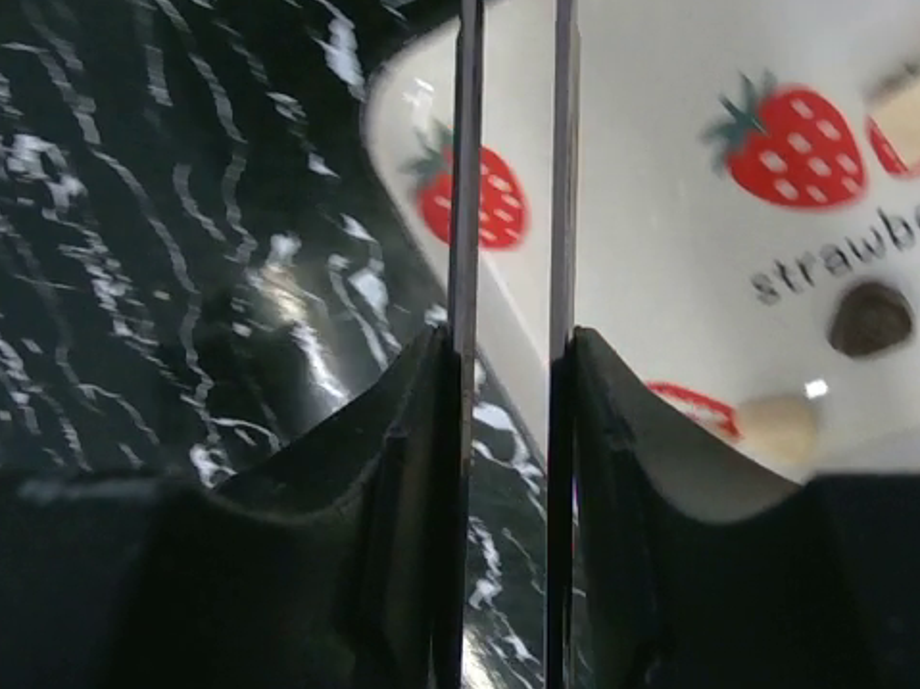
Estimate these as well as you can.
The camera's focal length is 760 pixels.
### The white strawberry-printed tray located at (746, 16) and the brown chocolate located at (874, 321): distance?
roughly 13.2cm

